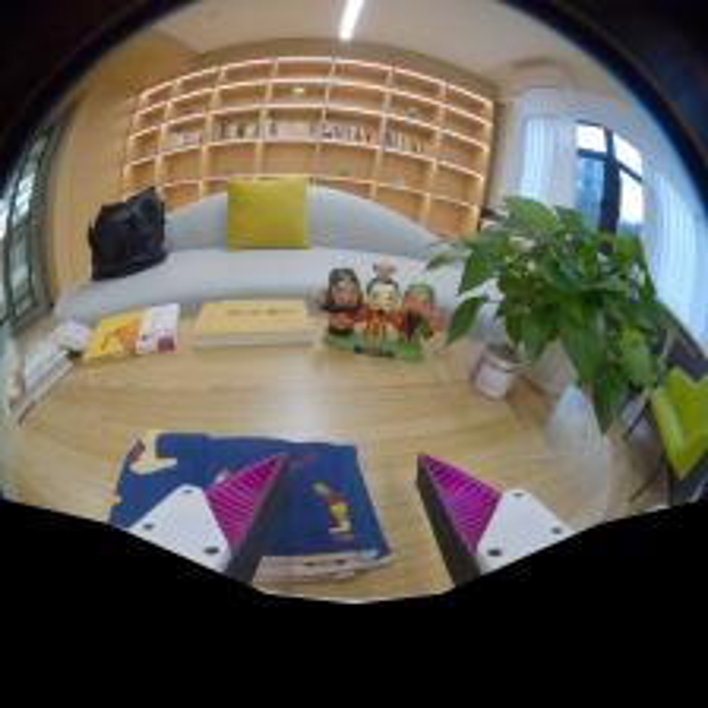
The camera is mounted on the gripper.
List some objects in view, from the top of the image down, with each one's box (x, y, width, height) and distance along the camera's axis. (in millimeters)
1. yellow pillow: [224, 177, 89, 73]; 1111 mm
2. light gray sofa: [54, 186, 449, 152]; 1319 mm
3. colorful cartoon figurine: [354, 262, 47, 79]; 427 mm
4. colorful cartoon figurine: [313, 269, 50, 69]; 427 mm
5. colorful cartoon figurine: [398, 281, 44, 64]; 436 mm
6. yellow book: [193, 300, 120, 48]; 428 mm
7. yellow book: [82, 303, 98, 60]; 373 mm
8. tin can: [471, 338, 51, 60]; 384 mm

